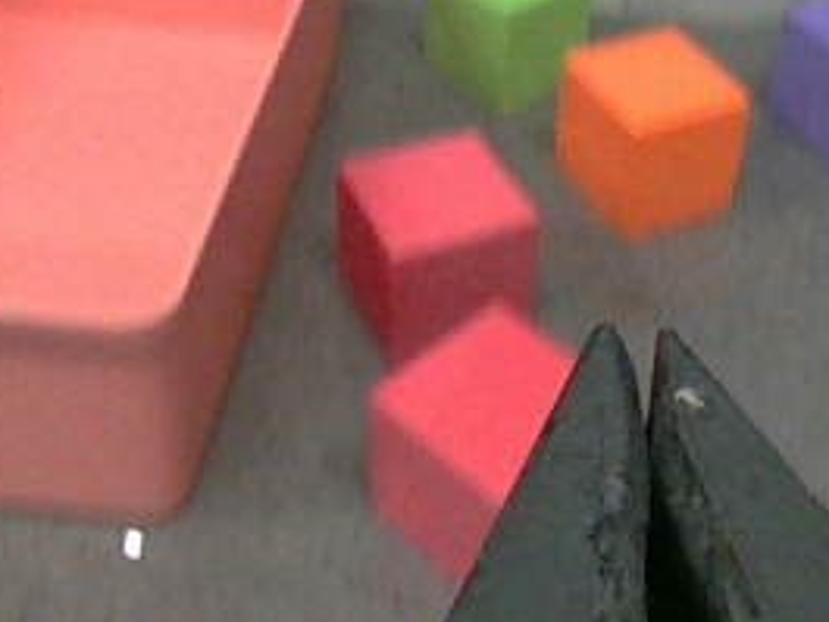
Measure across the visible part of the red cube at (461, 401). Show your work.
Real size ≈ 8.1 cm
Edges: (394, 531), (511, 307)
Apparent size = √((511 - 394)² + (531 - 307)²) = 253 px
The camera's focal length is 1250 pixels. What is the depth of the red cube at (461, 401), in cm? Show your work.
Distance = focal length × real size / apparent size = 1250 × 8.1 / 253 = 40.0 cm
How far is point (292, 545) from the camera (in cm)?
40.5
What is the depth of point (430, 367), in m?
0.394
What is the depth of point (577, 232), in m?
0.548
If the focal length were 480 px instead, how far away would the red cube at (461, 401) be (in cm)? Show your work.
Distance = focal length × real size / apparent size = 480 × 8.1 / 253 = 15.4 cm
